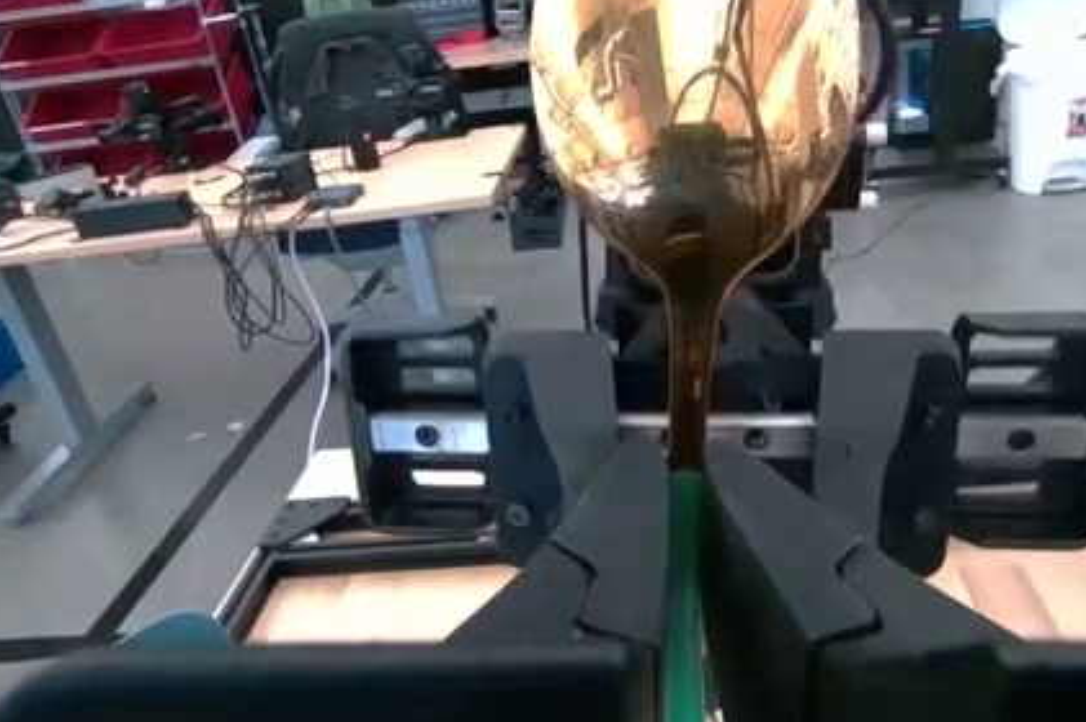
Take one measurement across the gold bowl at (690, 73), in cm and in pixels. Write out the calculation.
Real span ≈ 3.6 cm
Edges: (553, 165), (839, 165)
Span in pixels = 839 − 553 = 286 px
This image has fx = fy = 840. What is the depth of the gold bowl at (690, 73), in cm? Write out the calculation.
Depth = focal length × real span / span in pixels = 840 × 3.6 / 286 = 10.6 cm
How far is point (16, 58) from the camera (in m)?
4.59
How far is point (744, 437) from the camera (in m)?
0.20
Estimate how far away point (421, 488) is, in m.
0.22
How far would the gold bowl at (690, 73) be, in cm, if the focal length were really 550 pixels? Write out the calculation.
Depth = focal length × real span / span in pixels = 550 × 3.6 / 286 = 6.9 cm
